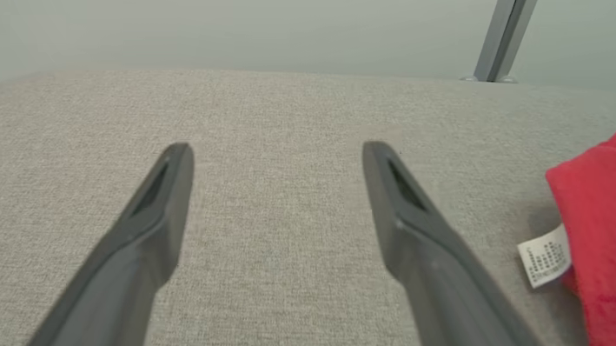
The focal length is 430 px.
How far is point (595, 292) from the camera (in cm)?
18.5
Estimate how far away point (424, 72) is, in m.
0.75
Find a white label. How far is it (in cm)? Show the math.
Pixel: (546, 256)
Edges: (538, 237), (558, 278)
Size in pixels = sqrt((558 - 538)^2 + (278 - 237)^2) = 46 px
Physical size: about 2.5 cm
Depth = focal length * physical size / size in pixels = 430 * 2.5 / 46 = 23.4 cm
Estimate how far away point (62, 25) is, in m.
0.72
